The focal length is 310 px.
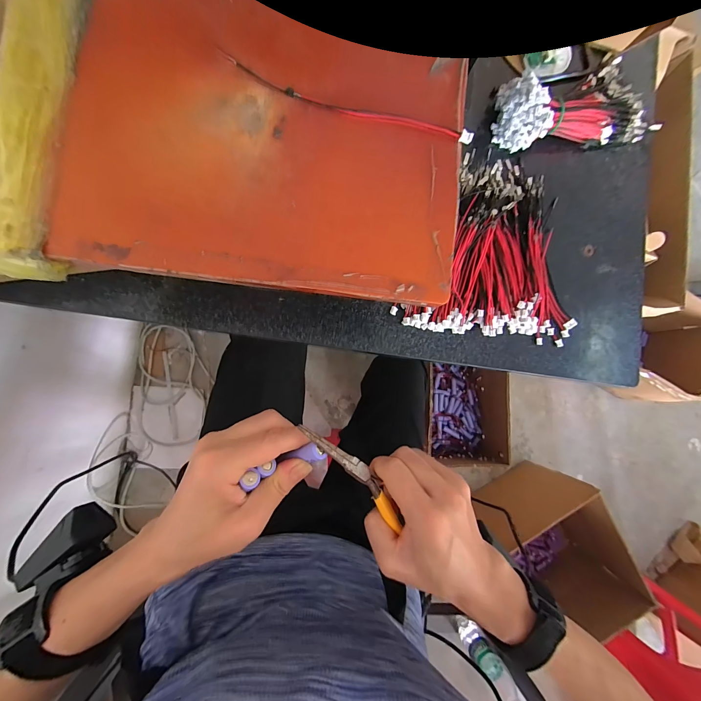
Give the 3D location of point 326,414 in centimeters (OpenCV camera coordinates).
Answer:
(-8.2, 21.7, 104.3)

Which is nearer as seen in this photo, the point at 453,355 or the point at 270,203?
the point at 270,203

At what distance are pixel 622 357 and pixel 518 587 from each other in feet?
0.850

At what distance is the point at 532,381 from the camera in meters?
1.159

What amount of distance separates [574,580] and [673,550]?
0.467 m

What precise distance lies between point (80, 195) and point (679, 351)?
5.498 ft

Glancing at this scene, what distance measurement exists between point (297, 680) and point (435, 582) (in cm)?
10.0

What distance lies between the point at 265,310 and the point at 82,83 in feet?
0.565

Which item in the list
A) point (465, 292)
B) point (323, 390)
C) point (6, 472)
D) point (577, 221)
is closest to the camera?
point (465, 292)

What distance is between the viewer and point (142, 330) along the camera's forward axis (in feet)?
3.198

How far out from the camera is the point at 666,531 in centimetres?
121.3

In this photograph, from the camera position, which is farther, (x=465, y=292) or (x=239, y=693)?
(x=465, y=292)

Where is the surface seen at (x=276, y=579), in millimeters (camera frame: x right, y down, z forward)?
(-79, 245, 329)

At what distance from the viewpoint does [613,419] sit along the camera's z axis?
123.4 centimetres

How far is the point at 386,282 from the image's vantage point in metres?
0.176

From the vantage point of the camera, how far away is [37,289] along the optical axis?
26.4 centimetres

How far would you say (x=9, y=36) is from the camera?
156 millimetres

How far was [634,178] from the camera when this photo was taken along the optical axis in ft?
1.144

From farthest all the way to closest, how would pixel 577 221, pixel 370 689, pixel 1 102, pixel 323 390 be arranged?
1. pixel 323 390
2. pixel 577 221
3. pixel 370 689
4. pixel 1 102

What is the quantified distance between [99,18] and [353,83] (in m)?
0.140

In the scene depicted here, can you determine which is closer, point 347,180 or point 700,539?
point 347,180

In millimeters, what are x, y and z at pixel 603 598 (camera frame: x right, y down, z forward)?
(825, 808, 1001)

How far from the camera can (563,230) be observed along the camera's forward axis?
33.1cm
